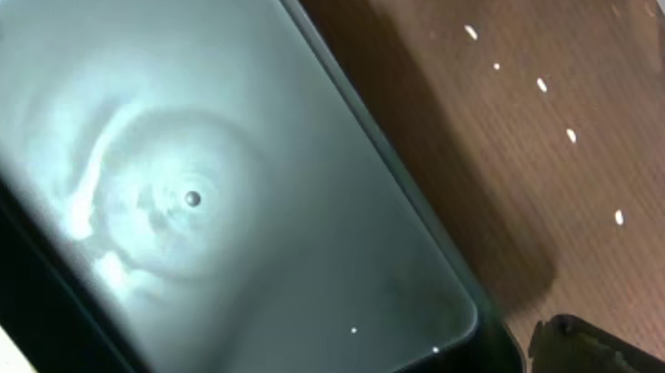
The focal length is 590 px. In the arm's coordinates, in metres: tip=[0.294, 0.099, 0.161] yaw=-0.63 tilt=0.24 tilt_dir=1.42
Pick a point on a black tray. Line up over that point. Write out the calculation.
Black tray: pixel (104, 115)
Where the gripper would land: (294, 126)
Gap right in the image ≈ -0.086 m
Gap up in the image ≈ 0.001 m
Image right, in the arm's axes = (cos(yaw), sin(yaw)) = (cos(-0.63), sin(-0.63)) = (0.808, -0.589)
Image up, in the arm's axes = (-sin(yaw), cos(yaw)) = (0.589, 0.808)
Move = gap right * image right + gap up * image up = -0.086 * (0.808, -0.589) + 0.001 * (0.589, 0.808) = (-0.069, 0.051) m
Target = tip + move = (0.294, 0.099) + (-0.069, 0.051) = (0.225, 0.150) m
Distance to move = sqrt((-0.069)^2 + 0.051^2) = 0.086 m
Already lined up (within 0.02 m)? 0.086 >= 0.02, so no
